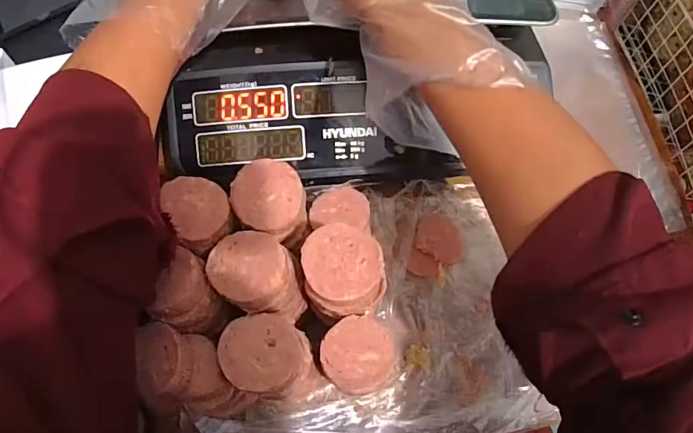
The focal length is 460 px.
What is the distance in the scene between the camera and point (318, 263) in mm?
251

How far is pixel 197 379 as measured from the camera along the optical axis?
236 millimetres

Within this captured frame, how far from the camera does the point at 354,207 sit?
0.319 m

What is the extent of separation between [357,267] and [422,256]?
0.128 m

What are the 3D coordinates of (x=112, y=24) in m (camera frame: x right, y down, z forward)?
(-0.118, -0.100, 0.198)

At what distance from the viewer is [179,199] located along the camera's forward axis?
10.10 inches

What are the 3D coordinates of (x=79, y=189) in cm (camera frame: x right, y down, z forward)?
(-10.3, -1.0, 15.6)

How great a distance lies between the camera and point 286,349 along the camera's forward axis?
0.763 ft

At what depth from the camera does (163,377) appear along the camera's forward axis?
8.80 inches

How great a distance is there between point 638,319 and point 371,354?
0.507 ft

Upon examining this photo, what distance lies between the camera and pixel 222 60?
1.076ft

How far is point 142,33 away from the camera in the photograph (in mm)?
201

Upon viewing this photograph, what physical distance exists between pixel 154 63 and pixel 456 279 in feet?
0.900

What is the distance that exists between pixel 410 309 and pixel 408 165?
0.118 metres

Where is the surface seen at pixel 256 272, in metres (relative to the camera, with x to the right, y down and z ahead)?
(-0.049, 0.031, 0.244)

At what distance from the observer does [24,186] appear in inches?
5.65
